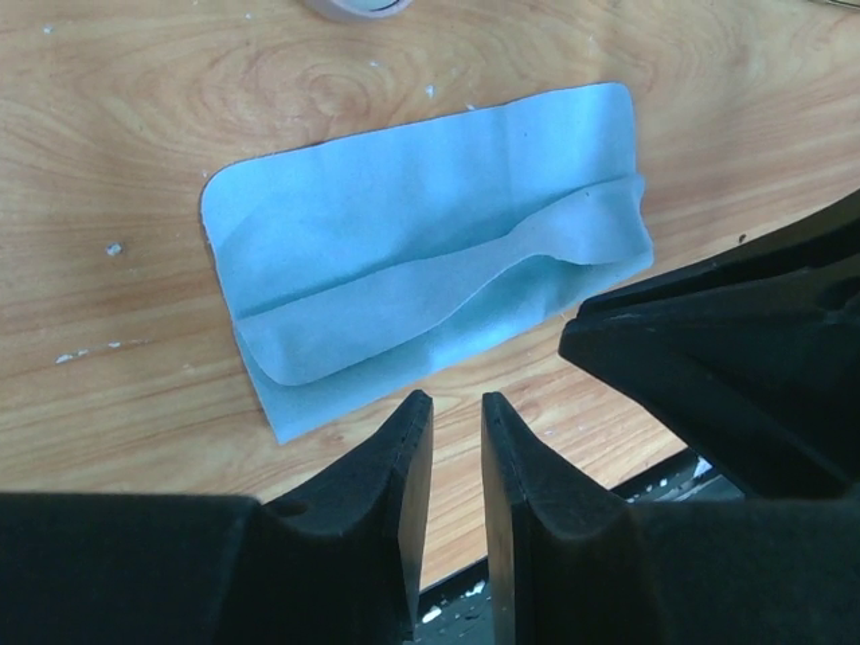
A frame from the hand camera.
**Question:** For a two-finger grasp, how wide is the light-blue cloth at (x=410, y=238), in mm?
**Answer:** 69 mm

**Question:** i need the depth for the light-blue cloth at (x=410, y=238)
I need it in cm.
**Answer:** 15.9 cm

